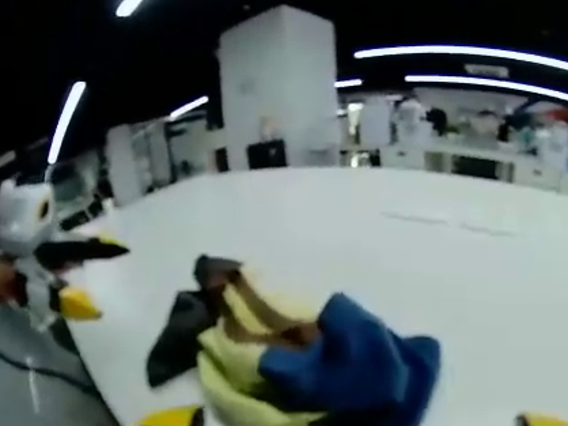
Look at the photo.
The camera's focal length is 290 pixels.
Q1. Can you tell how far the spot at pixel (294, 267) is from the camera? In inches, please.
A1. around 16.2 in

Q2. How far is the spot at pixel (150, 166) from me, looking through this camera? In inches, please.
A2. around 226.8 in

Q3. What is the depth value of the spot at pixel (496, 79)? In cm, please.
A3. around 458.4 cm

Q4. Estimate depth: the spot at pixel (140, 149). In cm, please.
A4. around 557.1 cm

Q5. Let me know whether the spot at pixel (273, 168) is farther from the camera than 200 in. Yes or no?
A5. no

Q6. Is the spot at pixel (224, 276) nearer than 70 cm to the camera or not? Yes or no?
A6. yes

